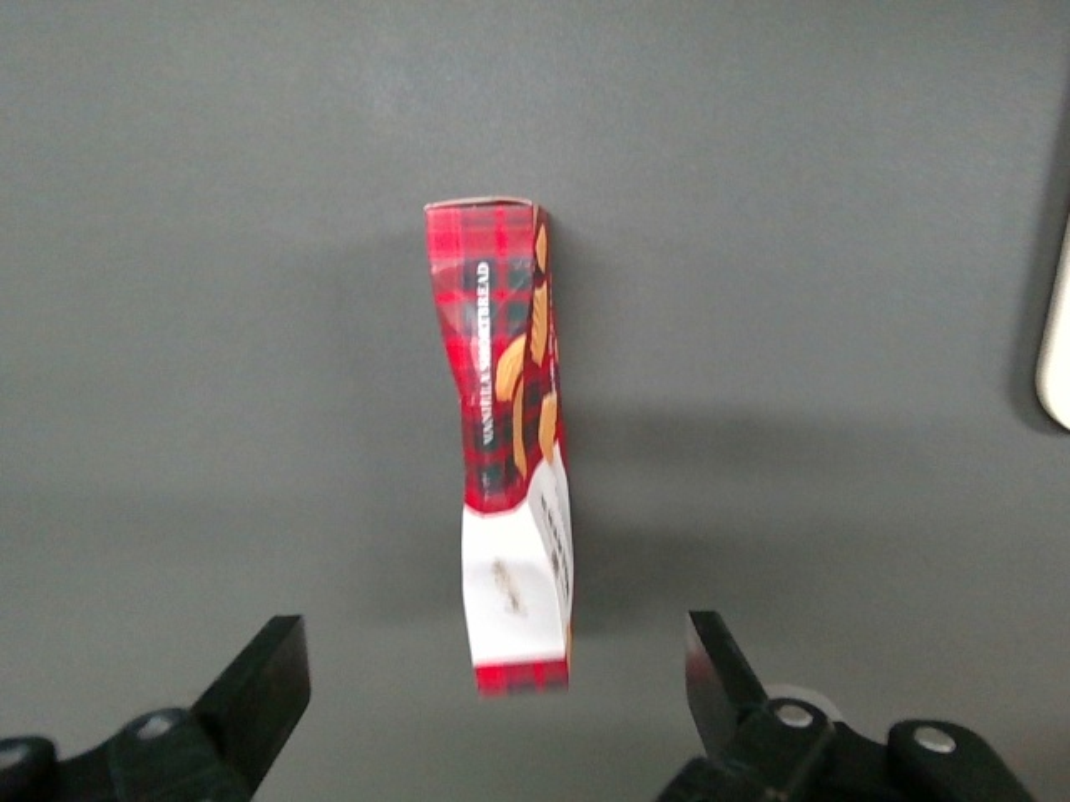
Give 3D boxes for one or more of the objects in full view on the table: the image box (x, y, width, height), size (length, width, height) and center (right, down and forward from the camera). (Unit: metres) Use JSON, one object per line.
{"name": "red shortbread box", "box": [425, 197, 148, 496], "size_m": [0.202, 0.045, 0.107], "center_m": [-0.010, 0.014, 0.307]}

